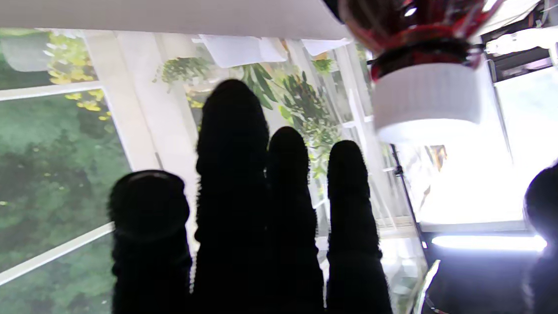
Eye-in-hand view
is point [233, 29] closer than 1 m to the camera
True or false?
true

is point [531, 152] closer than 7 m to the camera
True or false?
true

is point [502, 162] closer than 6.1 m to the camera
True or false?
true

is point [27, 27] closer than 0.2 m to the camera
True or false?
false

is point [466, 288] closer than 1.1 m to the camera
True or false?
false

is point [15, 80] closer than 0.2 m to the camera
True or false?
false

